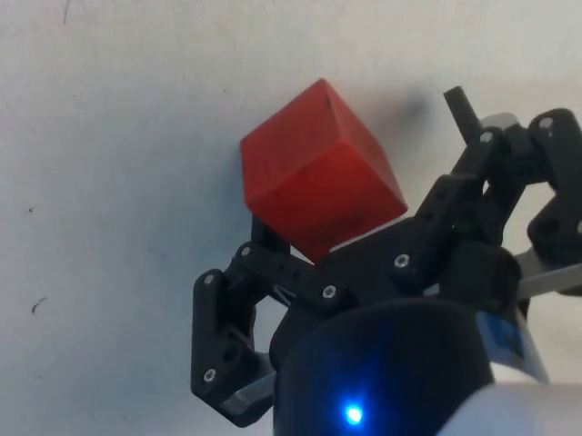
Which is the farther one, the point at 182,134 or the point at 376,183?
the point at 182,134

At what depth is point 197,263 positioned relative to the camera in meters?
0.305

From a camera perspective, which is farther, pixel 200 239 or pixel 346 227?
pixel 200 239

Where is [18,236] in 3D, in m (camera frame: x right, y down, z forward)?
(-0.137, 0.004, 0.280)

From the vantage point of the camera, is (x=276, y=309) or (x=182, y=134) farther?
(x=276, y=309)

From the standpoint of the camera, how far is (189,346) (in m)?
0.352

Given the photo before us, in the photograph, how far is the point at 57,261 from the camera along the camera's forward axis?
0.960 ft

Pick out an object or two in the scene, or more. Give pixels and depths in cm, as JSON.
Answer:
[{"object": "cube", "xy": [317, 170], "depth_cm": 20.9}]

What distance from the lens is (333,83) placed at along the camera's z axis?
0.243m

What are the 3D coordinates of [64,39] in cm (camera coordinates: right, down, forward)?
(-9.0, -7.4, 21.9)

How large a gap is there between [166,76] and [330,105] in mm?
70

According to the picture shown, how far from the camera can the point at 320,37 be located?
0.229m

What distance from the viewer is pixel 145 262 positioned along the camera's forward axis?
0.300 metres

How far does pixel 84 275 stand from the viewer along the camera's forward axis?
30.2 centimetres

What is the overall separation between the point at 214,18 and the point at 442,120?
0.114m

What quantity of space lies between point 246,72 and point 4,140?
11.1cm

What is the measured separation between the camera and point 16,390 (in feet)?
1.186

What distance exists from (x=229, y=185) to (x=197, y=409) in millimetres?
200
